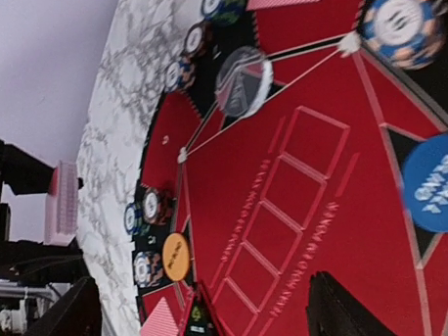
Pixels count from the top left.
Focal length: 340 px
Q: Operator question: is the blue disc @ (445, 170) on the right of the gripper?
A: Yes.
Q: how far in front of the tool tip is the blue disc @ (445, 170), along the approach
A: Around 2 inches.
